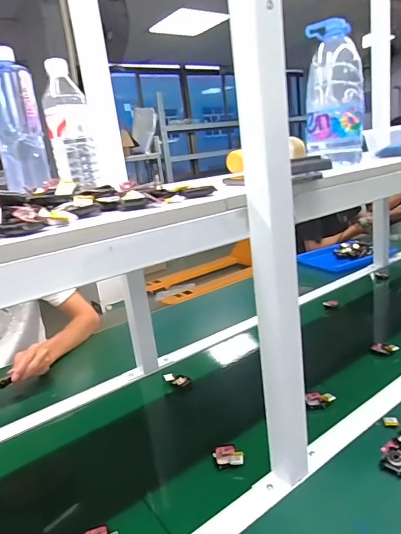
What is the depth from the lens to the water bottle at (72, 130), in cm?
64.5
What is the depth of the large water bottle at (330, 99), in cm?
70.3
